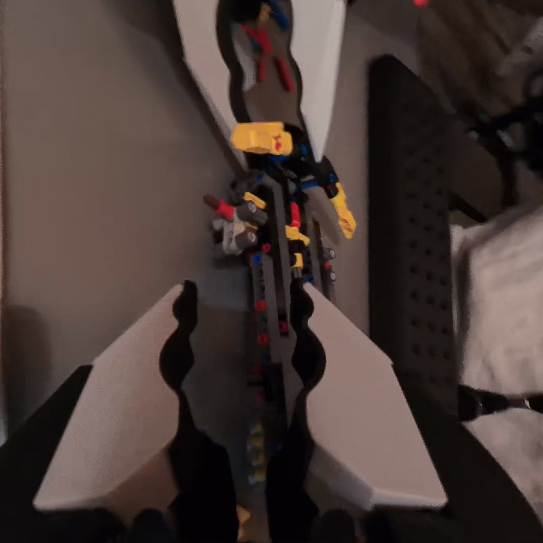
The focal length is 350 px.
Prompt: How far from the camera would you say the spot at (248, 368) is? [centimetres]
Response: Looks like 20.4 centimeters.

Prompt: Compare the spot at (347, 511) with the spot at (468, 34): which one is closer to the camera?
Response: Closer: the spot at (347, 511)

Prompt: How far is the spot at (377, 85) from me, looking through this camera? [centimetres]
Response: Looks like 34.5 centimeters.

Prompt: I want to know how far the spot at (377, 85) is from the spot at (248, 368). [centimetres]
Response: 27.7 centimeters

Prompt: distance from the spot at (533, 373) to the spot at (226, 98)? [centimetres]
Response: That's roughly 30.7 centimeters.

